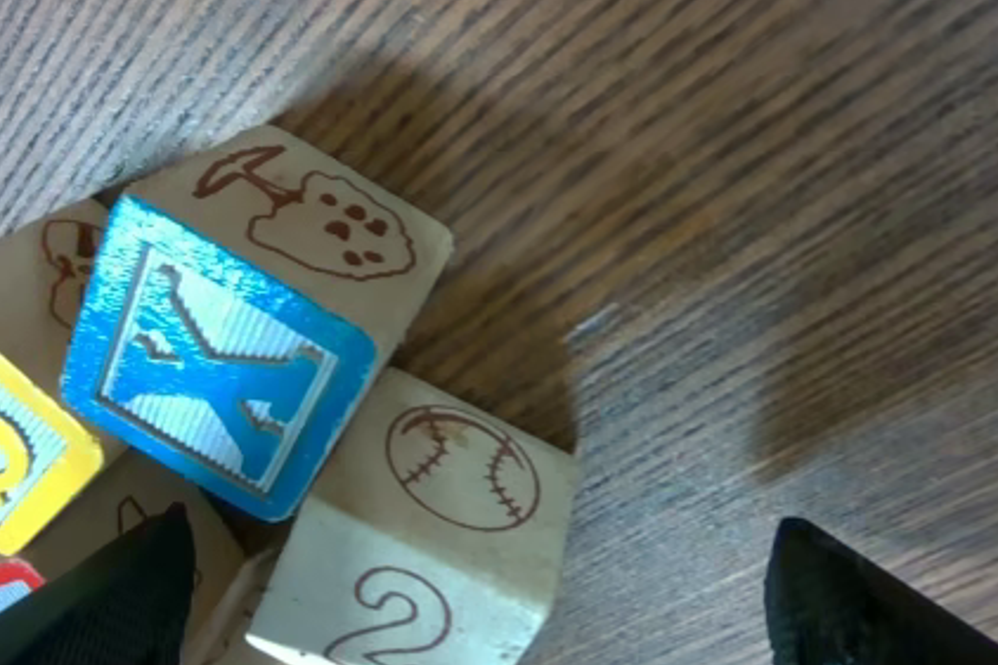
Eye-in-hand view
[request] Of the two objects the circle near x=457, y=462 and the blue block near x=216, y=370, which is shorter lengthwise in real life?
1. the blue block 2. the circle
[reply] 2
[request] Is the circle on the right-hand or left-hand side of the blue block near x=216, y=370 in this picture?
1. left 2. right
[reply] 2
